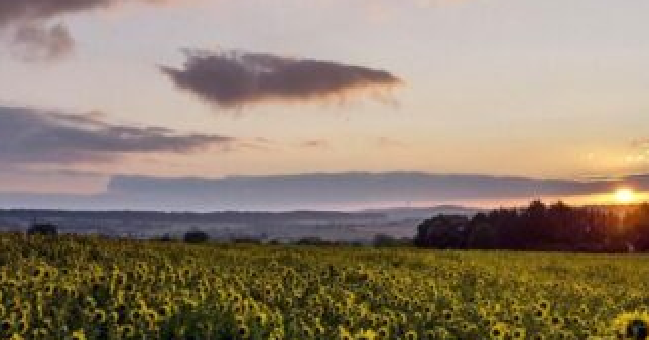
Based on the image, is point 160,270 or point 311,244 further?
point 311,244

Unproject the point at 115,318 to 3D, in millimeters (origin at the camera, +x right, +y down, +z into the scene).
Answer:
(-3121, 2245, 11970)

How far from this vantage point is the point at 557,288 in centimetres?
2188

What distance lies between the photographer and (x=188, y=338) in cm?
1220

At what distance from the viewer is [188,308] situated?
1344 cm

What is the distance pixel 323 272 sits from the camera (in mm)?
22851

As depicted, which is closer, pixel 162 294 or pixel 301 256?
pixel 162 294

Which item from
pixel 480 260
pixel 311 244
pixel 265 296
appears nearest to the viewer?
pixel 265 296

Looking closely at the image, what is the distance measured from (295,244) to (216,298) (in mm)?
29281

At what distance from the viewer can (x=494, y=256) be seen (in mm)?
43091

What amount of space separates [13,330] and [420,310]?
7.60m

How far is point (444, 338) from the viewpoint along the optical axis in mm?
11778

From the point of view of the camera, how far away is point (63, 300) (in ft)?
44.8

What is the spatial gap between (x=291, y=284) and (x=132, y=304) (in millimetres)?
5552

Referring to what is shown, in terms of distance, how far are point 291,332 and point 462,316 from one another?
12.2 feet

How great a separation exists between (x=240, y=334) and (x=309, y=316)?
6.44 feet

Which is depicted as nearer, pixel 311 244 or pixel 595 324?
pixel 595 324

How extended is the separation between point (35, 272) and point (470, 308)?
890 centimetres

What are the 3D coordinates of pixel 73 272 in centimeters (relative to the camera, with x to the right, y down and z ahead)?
(-517, 213, 1650)

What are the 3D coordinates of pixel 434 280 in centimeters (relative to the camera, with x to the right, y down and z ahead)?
(298, 302, 2151)

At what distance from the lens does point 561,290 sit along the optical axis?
21277mm

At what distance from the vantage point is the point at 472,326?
483 inches

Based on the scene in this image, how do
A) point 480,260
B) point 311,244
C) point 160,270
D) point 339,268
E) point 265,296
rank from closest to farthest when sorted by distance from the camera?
point 265,296, point 160,270, point 339,268, point 480,260, point 311,244
